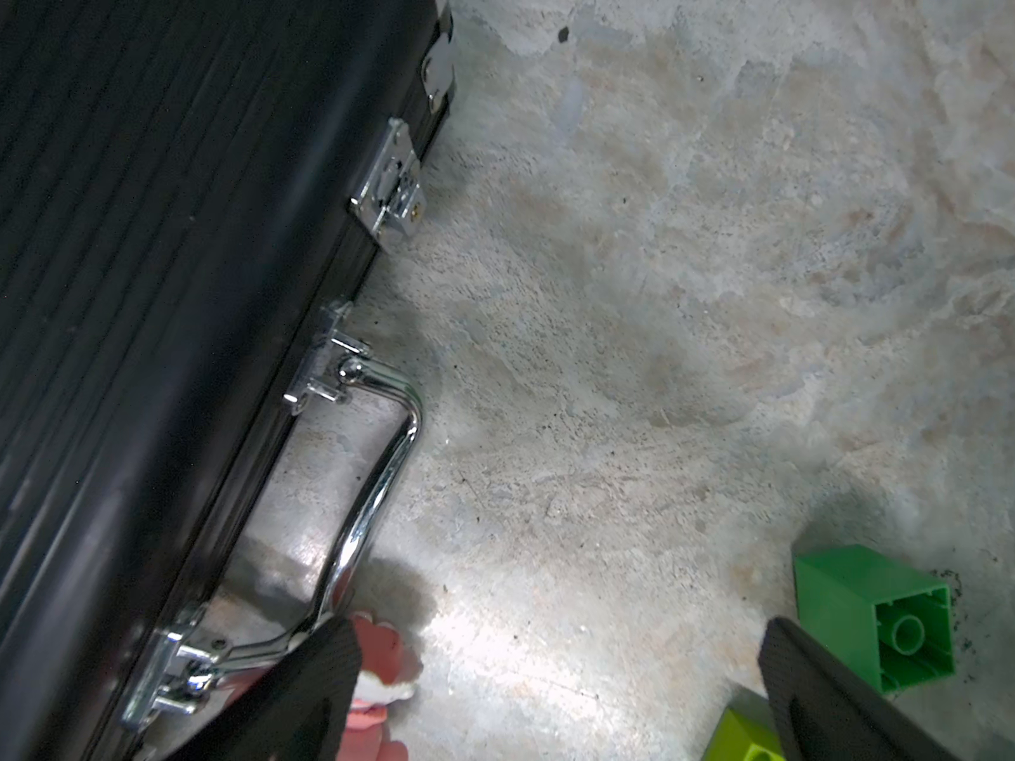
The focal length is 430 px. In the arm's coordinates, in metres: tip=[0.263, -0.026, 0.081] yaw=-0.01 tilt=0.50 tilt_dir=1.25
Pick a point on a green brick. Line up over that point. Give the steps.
Green brick: at (873, 609)
Going straight down, the gripper lands at: (528, 524)
Gap right in the image ≈ 0.116 m
Gap up in the image ≈ -0.022 m
Image right, in the arm's axes = (cos(yaw), sin(yaw)) = (cos(-0.01), sin(-0.01)) = (1.000, -0.010)
Image up, in the arm's axes = (-sin(yaw), cos(yaw)) = (0.010, 1.000)
Move = gap right * image right + gap up * image up = 0.116 * (1.000, -0.010) + (-0.022) * (0.010, 1.000) = (0.116, -0.023) m
Target = tip + move = (0.263, -0.026) + (0.116, -0.023) = (0.379, -0.049) m
Length of the move = sqrt(0.116^2 + (-0.023)^2) = 0.118 m
Lined up before the move (within 0.02 m)? 0.118 >= 0.02, so no
